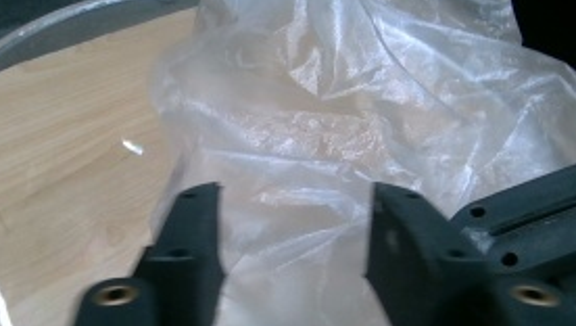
[request] Report the depth difference of the spot at x=7, y=316 with respect to the spot at x=524, y=306. A rough figure will do.
[reply] 15 centimetres
[request] Report the depth difference of the spot at x=28, y=107 with respect to the spot at x=51, y=299. A rough figure will do.
[reply] 8 centimetres
[request] Report the depth difference of the spot at x=86, y=176 with respect to the spot at x=5, y=285. A rough figure will do.
[reply] 6 centimetres
[request] How much distance separates the camera from the spot at x=499, y=295? A rough figure will do.
[reply] 7 centimetres
[request] Between the spot at x=51, y=299 and the spot at x=499, y=295, what's the distance? A rough figure will do.
[reply] 23 centimetres
[request] What's the straight distance from the spot at x=524, y=306 over to the spot at x=86, y=176? A rough figure will do.
[reply] 27 centimetres
